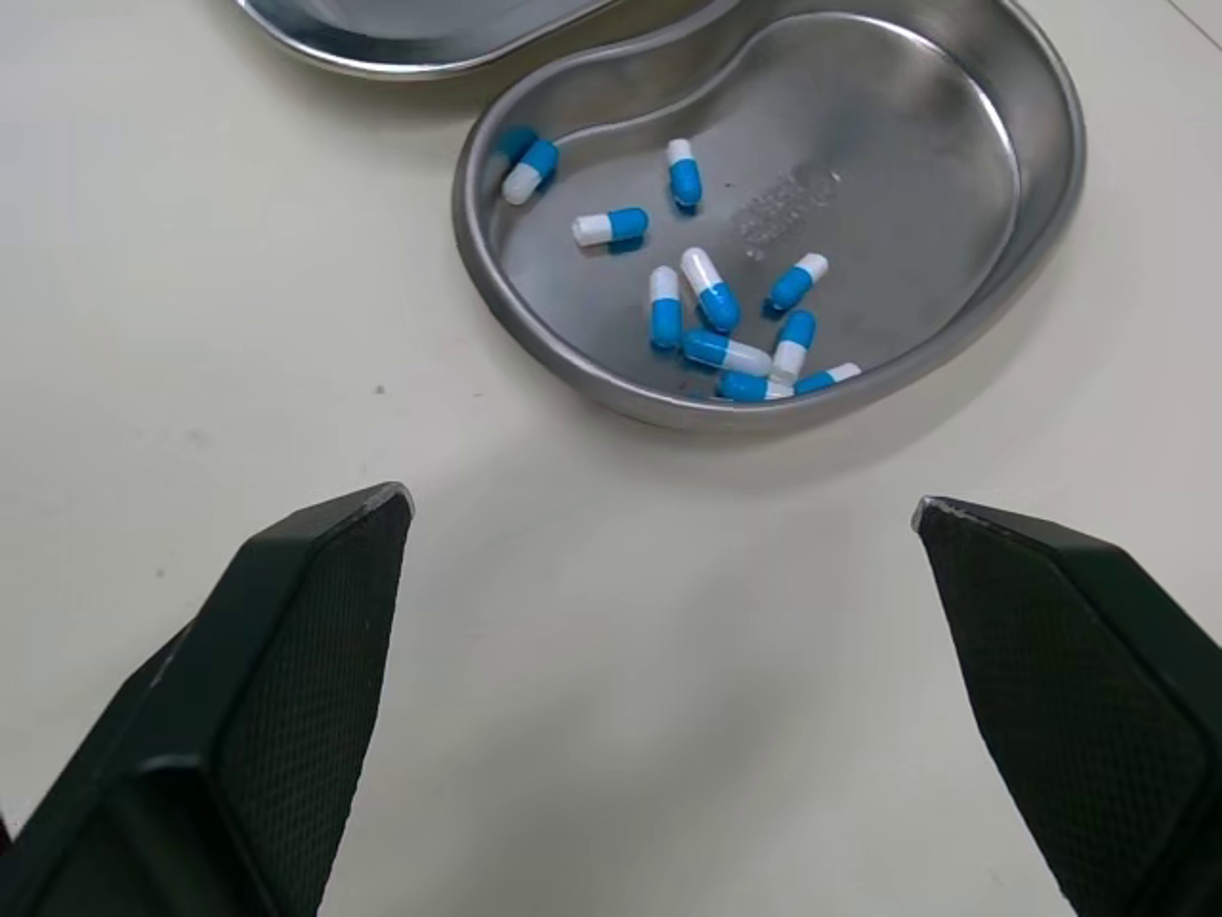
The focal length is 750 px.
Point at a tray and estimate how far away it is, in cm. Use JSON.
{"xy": [902, 138], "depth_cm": 21.5}
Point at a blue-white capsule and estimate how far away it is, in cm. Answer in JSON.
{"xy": [808, 272], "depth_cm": 19.4}
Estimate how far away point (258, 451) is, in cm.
16.7
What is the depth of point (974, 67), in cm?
21.9
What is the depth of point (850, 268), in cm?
19.9
